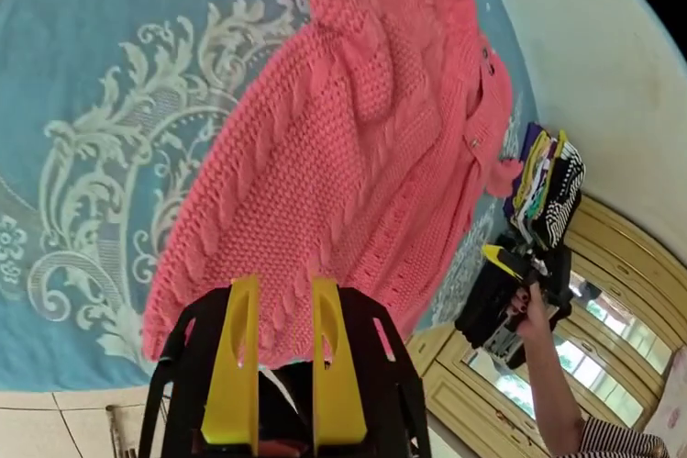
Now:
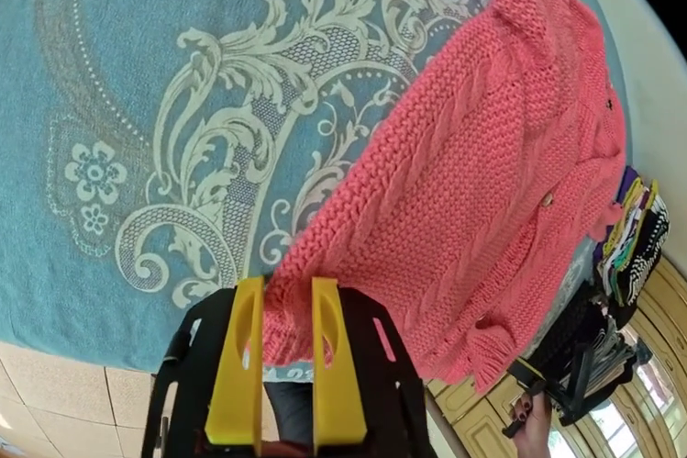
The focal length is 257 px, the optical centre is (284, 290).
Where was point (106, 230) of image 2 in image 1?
[20, 279]
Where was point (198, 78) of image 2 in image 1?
[62, 157]
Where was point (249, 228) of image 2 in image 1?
[120, 257]
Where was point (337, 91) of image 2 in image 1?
[166, 139]
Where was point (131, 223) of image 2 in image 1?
[36, 270]
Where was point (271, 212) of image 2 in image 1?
[135, 242]
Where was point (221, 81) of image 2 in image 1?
[78, 155]
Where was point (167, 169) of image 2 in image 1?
[53, 227]
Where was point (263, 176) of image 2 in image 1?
[121, 217]
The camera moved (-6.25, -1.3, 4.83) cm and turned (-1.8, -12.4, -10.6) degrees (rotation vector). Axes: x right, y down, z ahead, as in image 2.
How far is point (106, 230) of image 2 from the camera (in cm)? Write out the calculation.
In image 1: (20, 279)
Lens distortion: too large to triangulate
Depth by eye: about 13.7 cm
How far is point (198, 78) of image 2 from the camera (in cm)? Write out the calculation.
In image 1: (62, 157)
Lens distortion: too large to triangulate
Depth by eye: about 10.5 cm
